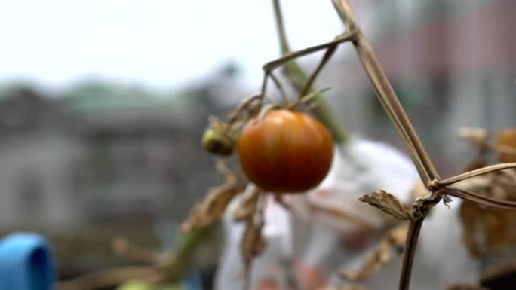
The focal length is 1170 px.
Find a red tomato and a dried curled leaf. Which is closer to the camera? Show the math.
Red tomato: pixel (285, 151), depth ≈ 48.0 cm
Dried curled leaf: pixel (252, 234), depth ≈ 55.0 cm
Compare the depths: 48.0 < 55.0
Closer to the camera: red tomato
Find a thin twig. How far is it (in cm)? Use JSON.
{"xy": [308, 51], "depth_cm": 46.6}
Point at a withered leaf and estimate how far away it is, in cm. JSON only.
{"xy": [214, 201], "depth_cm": 56.7}
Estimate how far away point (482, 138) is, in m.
0.563
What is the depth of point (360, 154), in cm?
62.3
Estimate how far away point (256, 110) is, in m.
0.504
